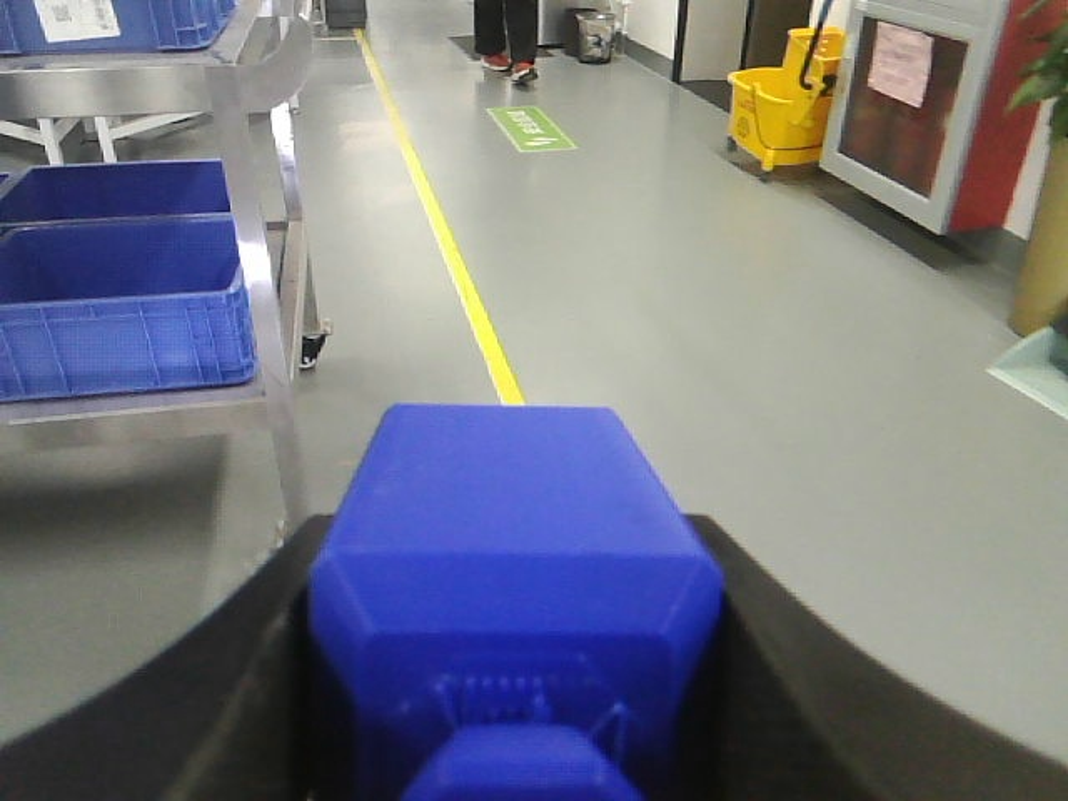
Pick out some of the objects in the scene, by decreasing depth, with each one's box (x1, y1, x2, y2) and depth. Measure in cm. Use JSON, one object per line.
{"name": "yellow mop bucket", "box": [728, 27, 844, 172], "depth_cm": 318.2}
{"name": "fire hydrant cabinet", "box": [821, 0, 1060, 234], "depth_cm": 259.4}
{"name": "blue plastic crate", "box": [0, 160, 230, 227], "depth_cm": 163.4}
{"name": "blue plastic crate", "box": [0, 217, 257, 402], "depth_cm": 120.8}
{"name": "metal rack", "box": [0, 0, 324, 527], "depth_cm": 101.6}
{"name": "blue plastic crate", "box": [310, 406, 721, 799], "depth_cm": 9.0}
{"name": "blue plastic crate", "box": [402, 724, 642, 801], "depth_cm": 7.4}

